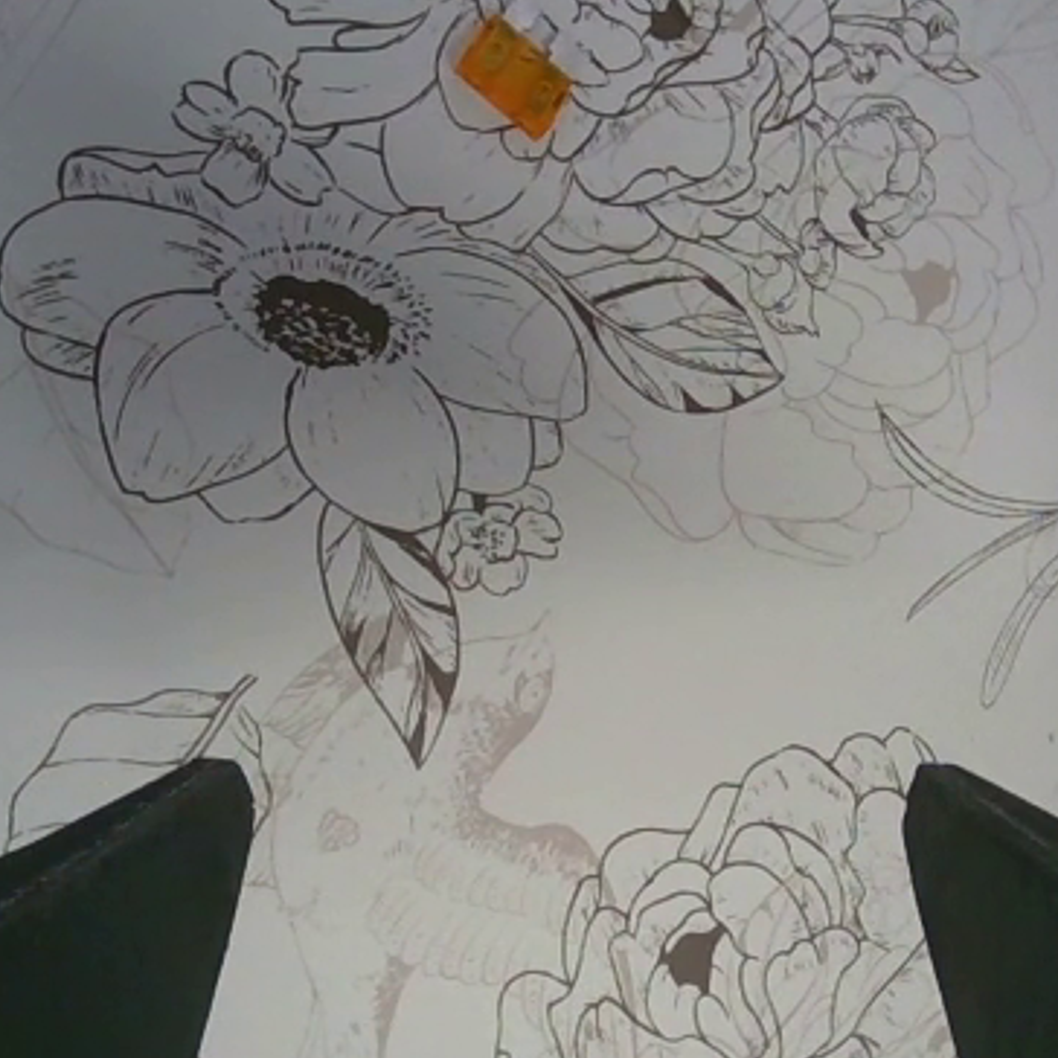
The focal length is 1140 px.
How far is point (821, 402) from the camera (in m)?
0.24
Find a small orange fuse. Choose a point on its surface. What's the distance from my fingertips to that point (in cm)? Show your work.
Where the fingertips would meet: pixel (537, 783), depth ≈ 15.0 cm
Small orange fuse: pixel (504, 62), depth ≈ 19.9 cm
Ahead = object depth - fingertip depth = 19.9 - 15.0 = 4.9 cm
Right of the fingertips ≈ -0.8 cm
Down from the fingertips ≈ -12.1 cm
Total distance = √(ahead² + right² + down²) = √(4.9² + (-0.8)² + (-12.1)²) = 13.1 cm
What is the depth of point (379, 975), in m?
0.23
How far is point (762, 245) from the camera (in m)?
0.23
